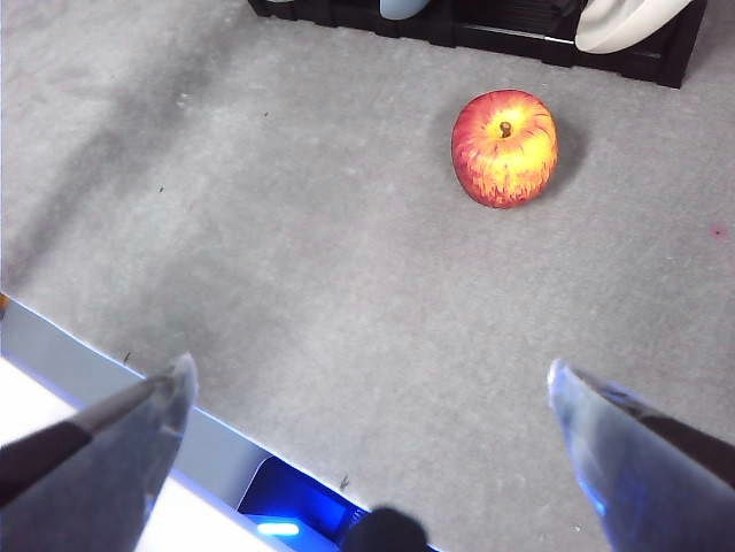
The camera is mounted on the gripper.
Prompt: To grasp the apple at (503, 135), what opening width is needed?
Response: 6.7 cm

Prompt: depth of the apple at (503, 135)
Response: 33.9 cm

